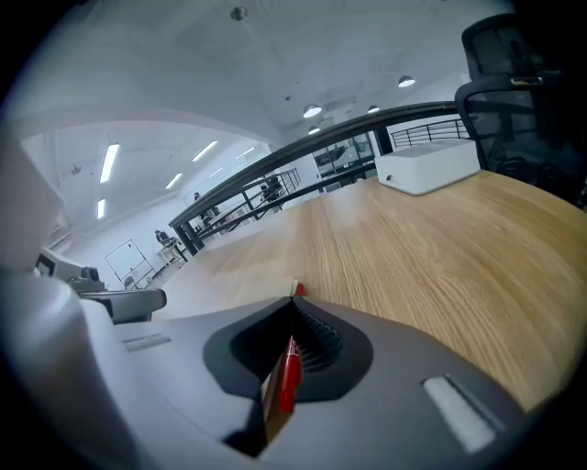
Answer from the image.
From the camera, the surface at (199, 235) is more distant than the surface at (241, 283) by 31 inches.
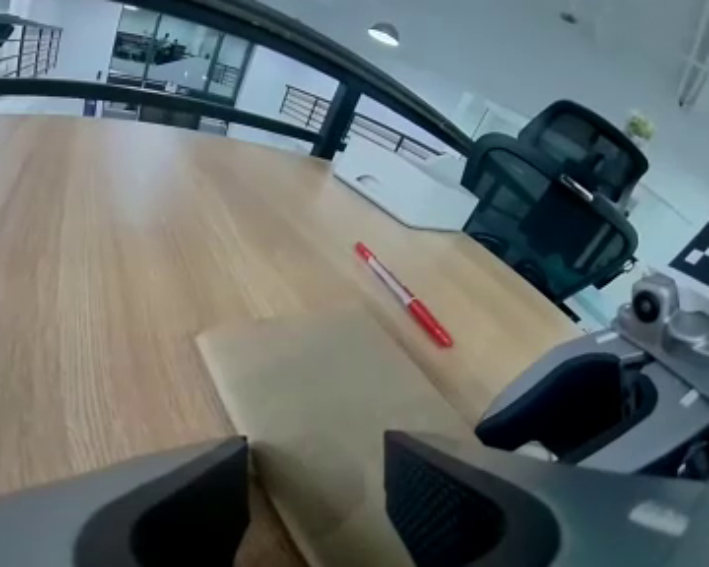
From the camera, the surface at (491, 288) is more distant than the surface at (184, 347) by 12 inches.
